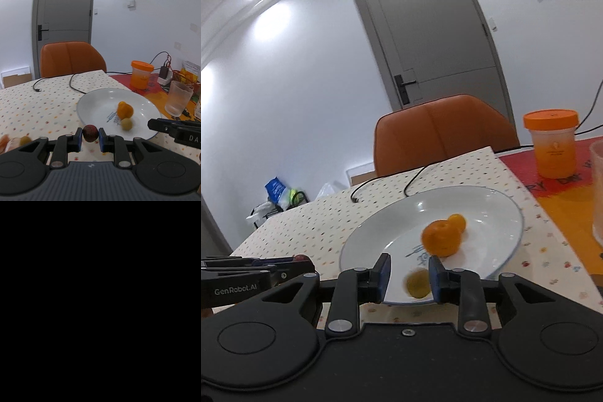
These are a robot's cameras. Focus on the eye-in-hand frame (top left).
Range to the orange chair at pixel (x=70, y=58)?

68.4 cm

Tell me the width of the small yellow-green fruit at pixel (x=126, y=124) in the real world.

2.6 cm

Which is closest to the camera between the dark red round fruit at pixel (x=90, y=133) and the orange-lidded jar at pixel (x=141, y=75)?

The dark red round fruit

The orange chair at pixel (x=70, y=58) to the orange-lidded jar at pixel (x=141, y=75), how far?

45.1 cm

